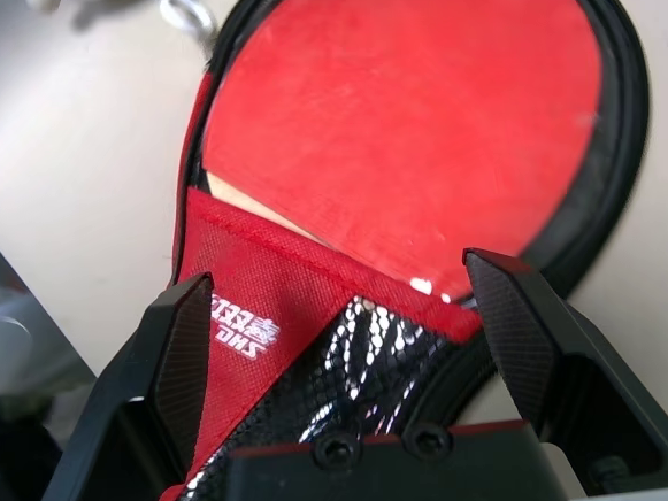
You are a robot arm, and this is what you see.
If you measured straight from point (137, 28) to point (628, 226) with a ruler, what would you get? 23.7 cm.
Distance of point (358, 303) from camera < 7.9 cm? (yes/no) No.
Give me the depth of point (628, 226). 17.0 cm.
